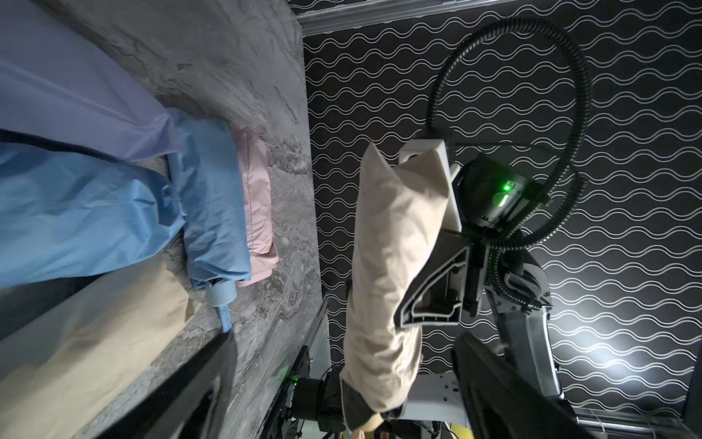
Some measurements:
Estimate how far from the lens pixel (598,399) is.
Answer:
25.3 in
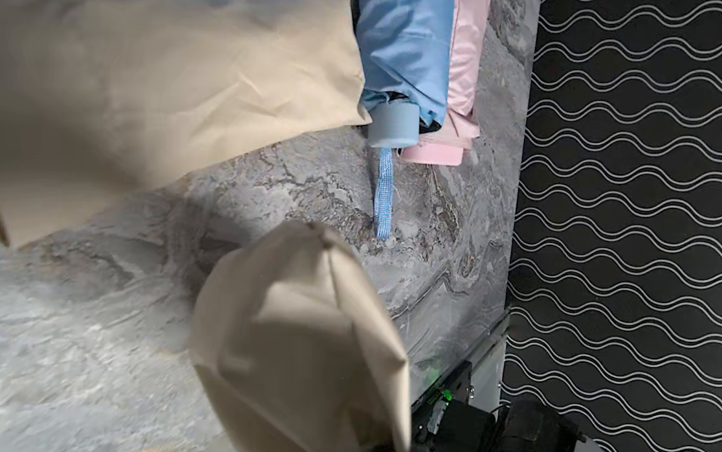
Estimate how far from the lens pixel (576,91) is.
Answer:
25.4 in
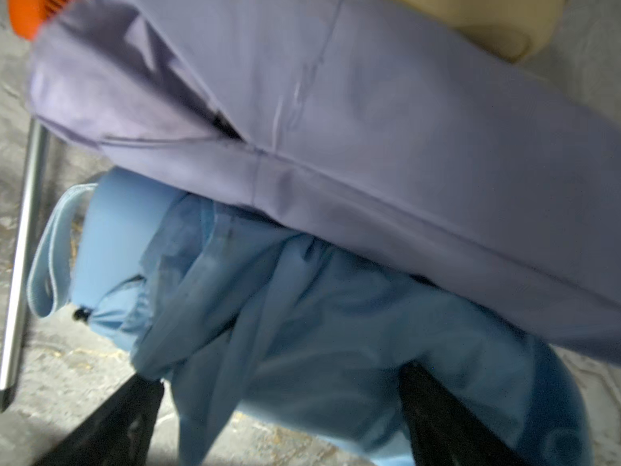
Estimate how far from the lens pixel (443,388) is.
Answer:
3.3 in
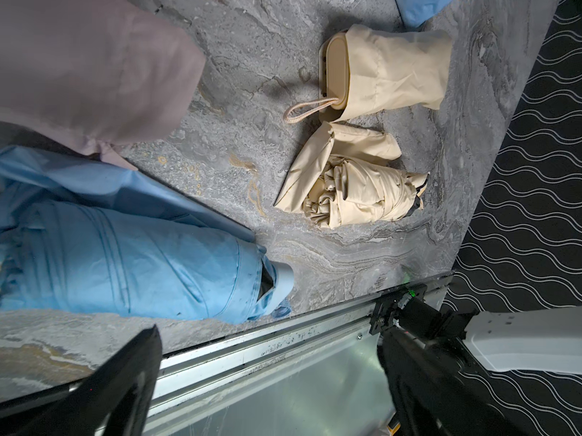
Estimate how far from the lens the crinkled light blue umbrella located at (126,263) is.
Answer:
4.8 in
